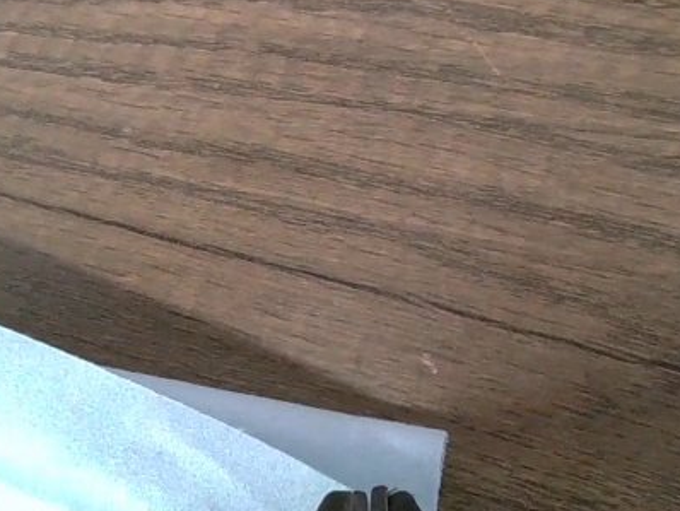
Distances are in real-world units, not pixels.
The distance separating the spot at pixel (351, 506) and the spot at pixel (627, 86) is roughly 9.4 cm.
Ranking the spot at pixel (43, 195) and the spot at pixel (626, 452) by depth, the farther comes out as the spot at pixel (43, 195).
The direct distance between the spot at pixel (626, 452) and the spot at pixel (677, 469) works out to 0.9 cm.
